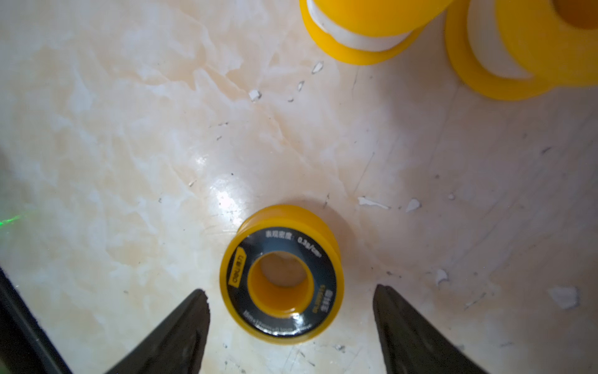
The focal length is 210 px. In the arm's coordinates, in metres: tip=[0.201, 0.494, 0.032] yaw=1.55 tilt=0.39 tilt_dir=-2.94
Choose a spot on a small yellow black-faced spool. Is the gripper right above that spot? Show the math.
Small yellow black-faced spool: at (283, 314)
Going straight down, the gripper lands at: (294, 301)
Gap right in the picture ≈ -0.005 m
Gap up in the picture ≈ -0.004 m
Picture right, in the arm's axes = (cos(yaw), sin(yaw)) = (cos(1.55), sin(1.55)) = (0.021, 1.000)
Picture up, in the arm's axes = (-sin(yaw), cos(yaw)) = (-1.000, 0.021)
Move = gap right * picture right + gap up * picture up = -0.005 * (0.021, 1.000) + (-0.004) * (-1.000, 0.021) = (0.004, -0.005) m
Goal = tip + move = (0.201, 0.494) + (0.004, -0.005) = (0.205, 0.489) m
Length of the move = sqrt(0.004^2 + (-0.005)^2) = 0.006 m
Lined up (within 0.02 m)? 0.006 < 0.02, so yes
